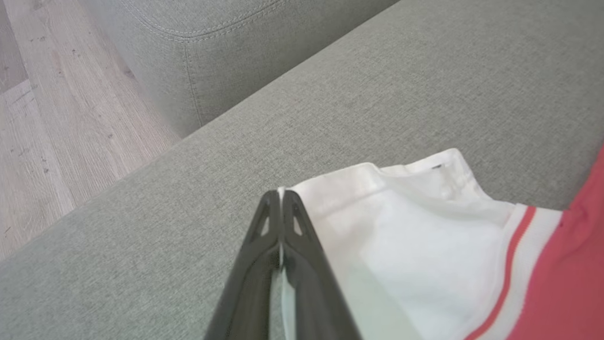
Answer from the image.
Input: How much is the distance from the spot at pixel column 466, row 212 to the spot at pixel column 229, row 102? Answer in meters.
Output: 0.273 m
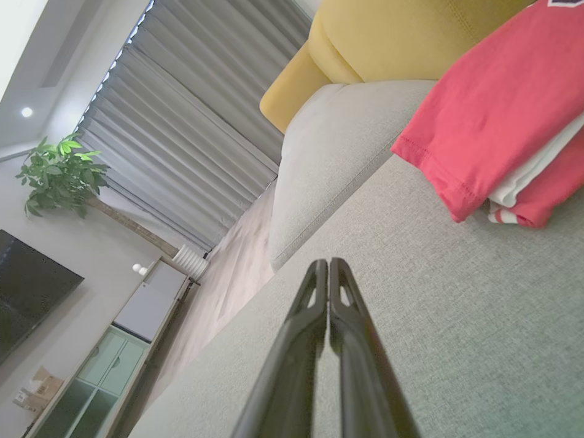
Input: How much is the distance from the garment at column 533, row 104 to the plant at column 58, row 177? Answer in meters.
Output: 3.673 m
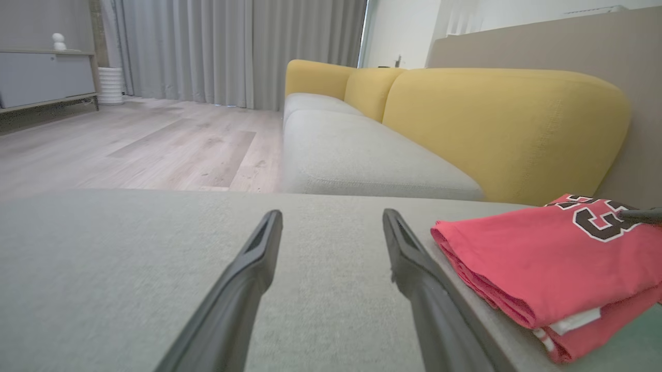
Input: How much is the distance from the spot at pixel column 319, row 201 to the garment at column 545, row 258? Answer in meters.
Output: 0.285 m
